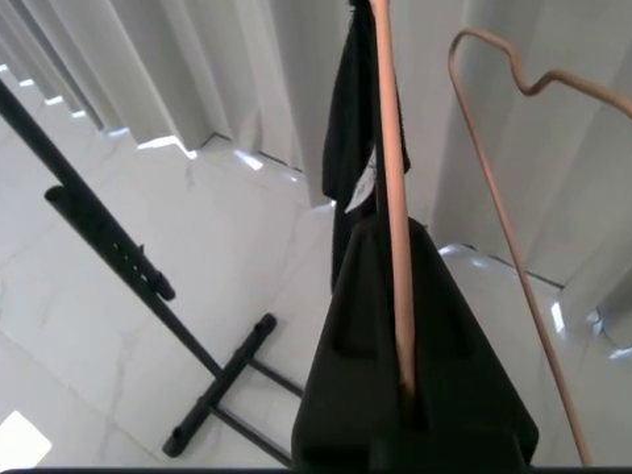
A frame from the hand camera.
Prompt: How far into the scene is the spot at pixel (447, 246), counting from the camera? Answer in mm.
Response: 1268 millimetres

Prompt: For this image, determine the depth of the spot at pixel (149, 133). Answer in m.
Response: 1.606 metres

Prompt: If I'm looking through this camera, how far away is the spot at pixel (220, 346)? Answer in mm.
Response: 1171 millimetres

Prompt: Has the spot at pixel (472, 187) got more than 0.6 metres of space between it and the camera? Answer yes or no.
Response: yes

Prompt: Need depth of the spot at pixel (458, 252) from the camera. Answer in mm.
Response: 1253 millimetres

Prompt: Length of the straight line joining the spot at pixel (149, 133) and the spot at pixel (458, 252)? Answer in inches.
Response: 46.1 inches

